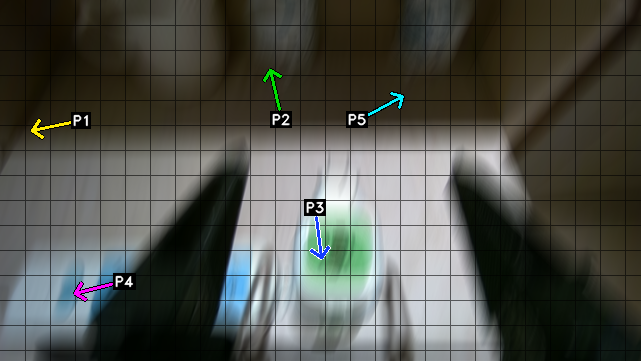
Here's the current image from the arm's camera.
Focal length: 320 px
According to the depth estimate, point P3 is 17.5 centimeters from the camera.
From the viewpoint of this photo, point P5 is 35.3 centimeters away.
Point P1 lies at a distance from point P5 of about 38.2 centimeters.
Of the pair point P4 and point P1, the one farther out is point P1.
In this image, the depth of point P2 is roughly 35.7 centimeters.
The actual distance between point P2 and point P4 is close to 26.8 centimeters.
